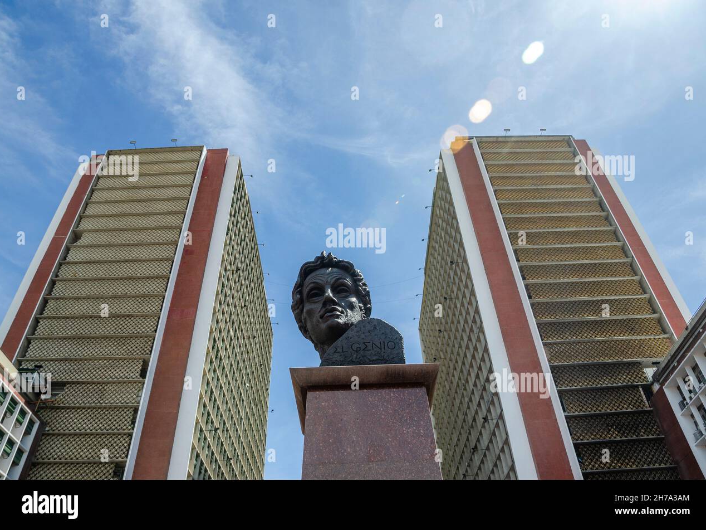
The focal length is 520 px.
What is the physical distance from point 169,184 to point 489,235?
87.0 feet

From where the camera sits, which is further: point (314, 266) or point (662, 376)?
point (662, 376)

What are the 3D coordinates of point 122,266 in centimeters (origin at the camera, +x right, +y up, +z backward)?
(-1663, -12, -3725)

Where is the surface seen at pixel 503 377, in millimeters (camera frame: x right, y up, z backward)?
(9036, -6774, -30997)

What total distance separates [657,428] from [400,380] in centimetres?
2746

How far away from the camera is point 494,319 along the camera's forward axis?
33668 millimetres

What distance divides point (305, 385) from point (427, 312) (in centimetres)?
5077

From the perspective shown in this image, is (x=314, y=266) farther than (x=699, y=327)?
No

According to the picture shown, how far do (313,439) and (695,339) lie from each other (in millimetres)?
24957

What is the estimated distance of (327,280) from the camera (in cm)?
1175

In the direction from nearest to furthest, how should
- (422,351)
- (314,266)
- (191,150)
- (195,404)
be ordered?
(314,266)
(195,404)
(191,150)
(422,351)

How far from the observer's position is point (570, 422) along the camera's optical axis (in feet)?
97.2

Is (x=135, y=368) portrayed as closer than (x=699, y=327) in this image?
No

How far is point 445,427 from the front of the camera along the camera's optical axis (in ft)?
157

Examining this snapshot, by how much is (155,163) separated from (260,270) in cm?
1721

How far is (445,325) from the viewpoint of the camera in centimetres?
4724

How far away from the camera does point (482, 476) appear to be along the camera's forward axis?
35.1 metres

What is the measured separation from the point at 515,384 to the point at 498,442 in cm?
384

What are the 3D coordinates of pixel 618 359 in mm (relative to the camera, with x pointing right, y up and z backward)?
(16642, -5904, -32253)

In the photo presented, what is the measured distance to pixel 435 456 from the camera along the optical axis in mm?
7782

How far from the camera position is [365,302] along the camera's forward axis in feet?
40.2

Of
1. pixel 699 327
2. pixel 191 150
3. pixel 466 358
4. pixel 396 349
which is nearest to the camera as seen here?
pixel 396 349

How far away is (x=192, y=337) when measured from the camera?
32962mm
